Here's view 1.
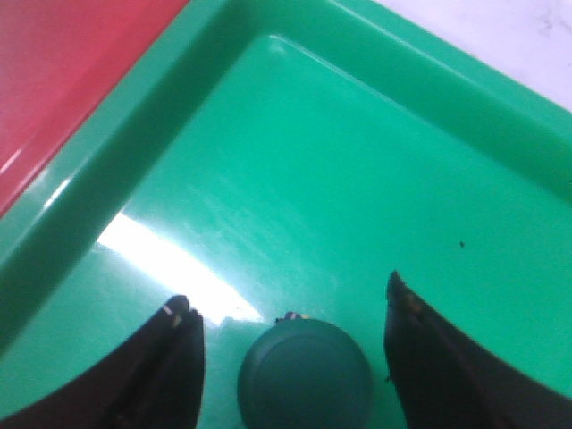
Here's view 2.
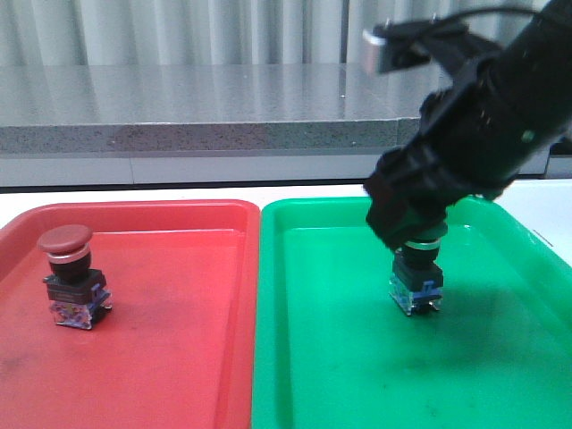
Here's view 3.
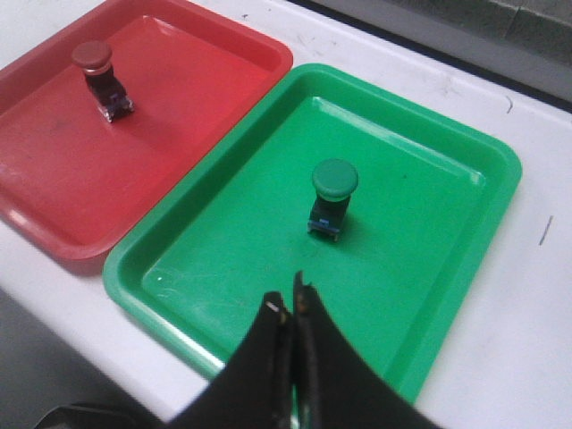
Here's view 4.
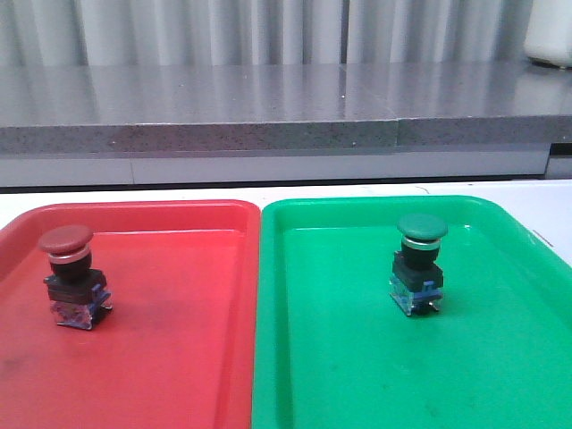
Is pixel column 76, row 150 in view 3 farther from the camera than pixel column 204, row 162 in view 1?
Yes
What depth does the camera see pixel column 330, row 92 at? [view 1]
236 mm
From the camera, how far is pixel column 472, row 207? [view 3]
426 mm
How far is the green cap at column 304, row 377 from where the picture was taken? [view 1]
125 mm
